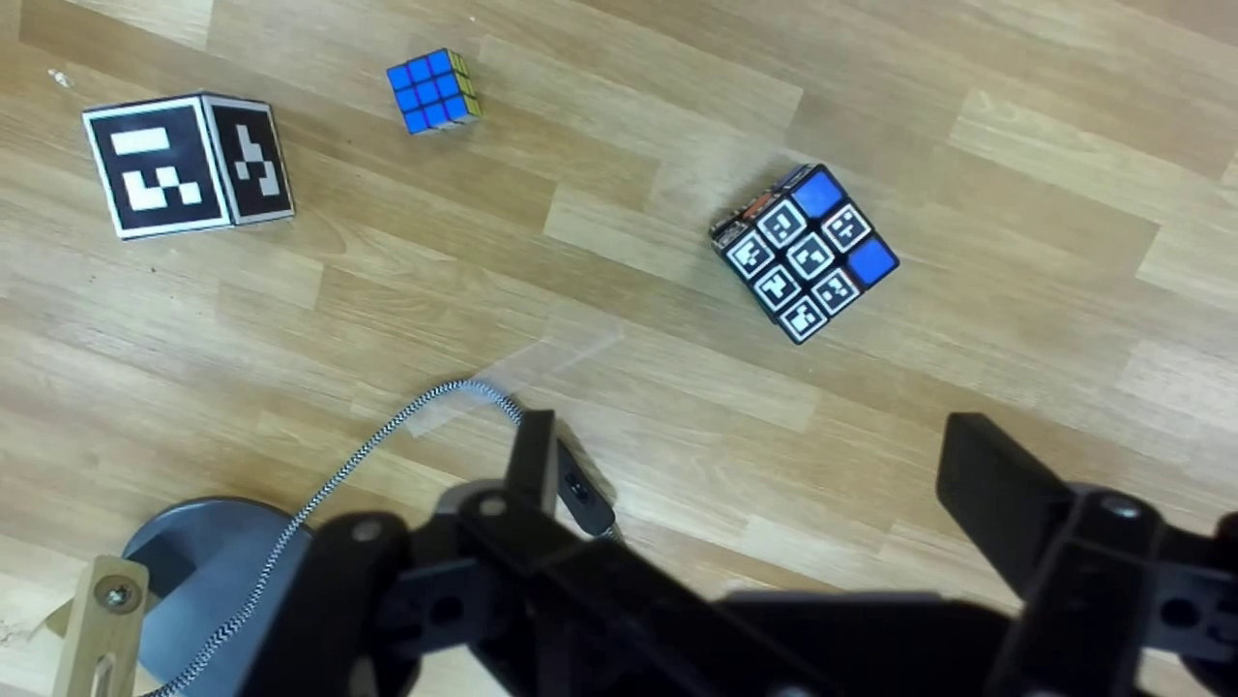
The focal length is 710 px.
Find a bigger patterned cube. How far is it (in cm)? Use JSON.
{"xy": [801, 245], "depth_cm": 29.8}
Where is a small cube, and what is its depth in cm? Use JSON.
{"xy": [431, 85], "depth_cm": 31.0}
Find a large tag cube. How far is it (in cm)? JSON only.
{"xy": [187, 148], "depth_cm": 29.3}
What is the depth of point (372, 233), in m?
0.359
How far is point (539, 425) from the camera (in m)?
0.148
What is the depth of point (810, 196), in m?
0.293
